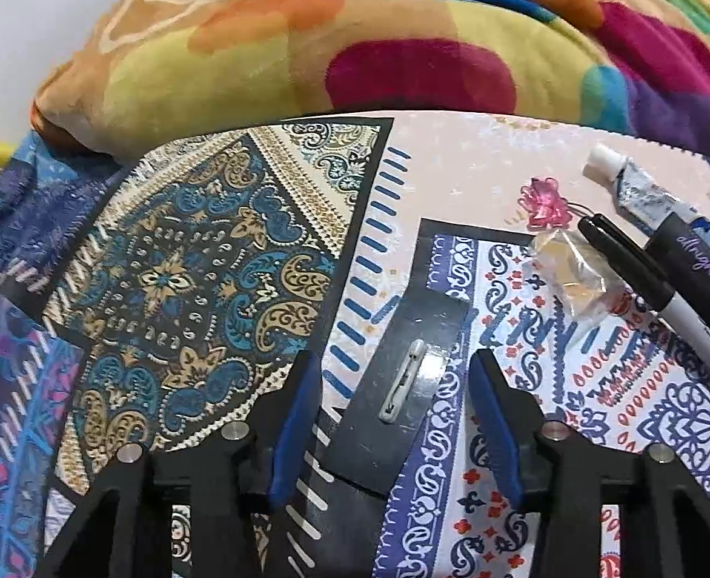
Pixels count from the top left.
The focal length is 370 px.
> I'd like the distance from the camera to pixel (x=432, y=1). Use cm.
22.1
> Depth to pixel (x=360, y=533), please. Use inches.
4.0
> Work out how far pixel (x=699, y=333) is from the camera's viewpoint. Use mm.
97
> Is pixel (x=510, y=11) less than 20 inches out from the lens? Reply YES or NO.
YES
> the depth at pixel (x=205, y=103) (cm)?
24.6
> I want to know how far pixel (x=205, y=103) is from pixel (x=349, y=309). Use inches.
8.5
